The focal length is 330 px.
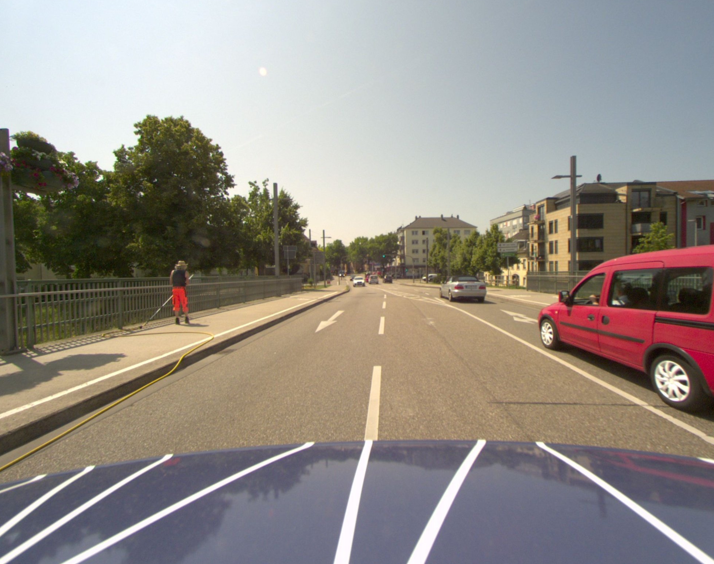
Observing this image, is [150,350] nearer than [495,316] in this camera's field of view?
Yes

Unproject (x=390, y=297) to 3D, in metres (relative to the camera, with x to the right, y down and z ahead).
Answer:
(2.20, 1.01, 21.54)

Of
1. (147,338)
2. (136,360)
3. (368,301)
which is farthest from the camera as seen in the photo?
(368,301)

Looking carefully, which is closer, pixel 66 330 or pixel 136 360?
pixel 136 360

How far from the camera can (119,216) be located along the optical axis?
28568 mm

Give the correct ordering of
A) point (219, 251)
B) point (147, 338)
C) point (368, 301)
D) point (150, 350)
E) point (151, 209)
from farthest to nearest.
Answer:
point (219, 251) > point (151, 209) > point (368, 301) > point (147, 338) > point (150, 350)

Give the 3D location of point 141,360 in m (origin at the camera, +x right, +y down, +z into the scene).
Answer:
(-3.92, 1.44, 6.30)

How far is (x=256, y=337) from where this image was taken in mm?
9048

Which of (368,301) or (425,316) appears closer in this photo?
(425,316)

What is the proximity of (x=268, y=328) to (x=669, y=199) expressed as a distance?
47.1 meters

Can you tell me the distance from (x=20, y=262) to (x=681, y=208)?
66.1 meters

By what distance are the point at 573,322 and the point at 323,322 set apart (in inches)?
305

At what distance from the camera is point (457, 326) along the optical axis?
956 cm

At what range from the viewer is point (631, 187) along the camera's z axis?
36.3 meters

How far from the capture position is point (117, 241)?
27823 mm

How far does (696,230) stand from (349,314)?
148 ft

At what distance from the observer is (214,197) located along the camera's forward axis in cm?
2567

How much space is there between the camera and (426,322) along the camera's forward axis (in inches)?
422

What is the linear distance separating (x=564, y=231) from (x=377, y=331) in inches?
1591

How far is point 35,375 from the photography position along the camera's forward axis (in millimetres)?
5441

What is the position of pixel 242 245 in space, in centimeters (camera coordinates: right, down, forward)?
(-993, -316, 2947)

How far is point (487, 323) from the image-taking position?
10326mm

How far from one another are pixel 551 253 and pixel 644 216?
10417mm
